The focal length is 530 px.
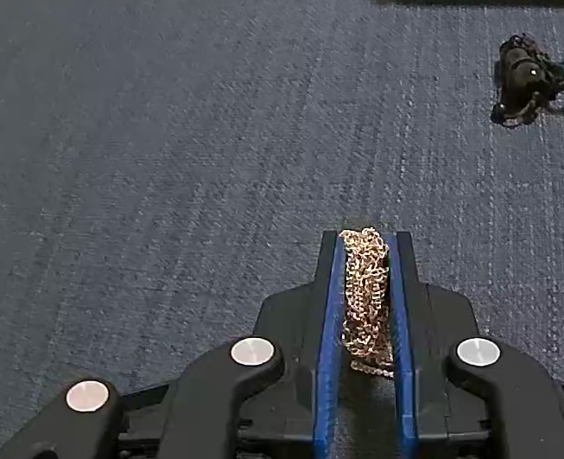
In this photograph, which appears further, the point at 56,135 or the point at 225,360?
the point at 56,135

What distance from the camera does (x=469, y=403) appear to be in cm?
7.1

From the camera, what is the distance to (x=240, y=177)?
0.624 ft

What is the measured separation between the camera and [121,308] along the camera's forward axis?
174 millimetres

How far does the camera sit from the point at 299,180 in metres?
0.185

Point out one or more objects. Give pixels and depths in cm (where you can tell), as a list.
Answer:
- dark grey tablecloth (66, 123): 22.2 cm
- bunched gold chain necklace (365, 296)

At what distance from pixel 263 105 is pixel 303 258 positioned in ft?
0.222

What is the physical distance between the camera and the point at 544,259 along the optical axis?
15.2cm

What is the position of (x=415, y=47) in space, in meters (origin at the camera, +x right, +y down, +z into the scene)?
(0.055, -0.075, 0.205)

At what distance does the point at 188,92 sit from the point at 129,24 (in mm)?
68

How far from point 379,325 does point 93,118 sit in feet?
0.513

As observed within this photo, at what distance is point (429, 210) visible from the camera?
6.68 inches

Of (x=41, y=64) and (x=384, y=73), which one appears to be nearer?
(x=384, y=73)

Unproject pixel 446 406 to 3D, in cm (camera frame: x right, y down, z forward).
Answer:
(2.2, 2.6, 7.1)

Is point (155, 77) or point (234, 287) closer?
point (234, 287)

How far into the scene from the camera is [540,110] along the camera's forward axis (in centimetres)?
17.9

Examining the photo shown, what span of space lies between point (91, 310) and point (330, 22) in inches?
6.10

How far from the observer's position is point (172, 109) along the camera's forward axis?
213mm
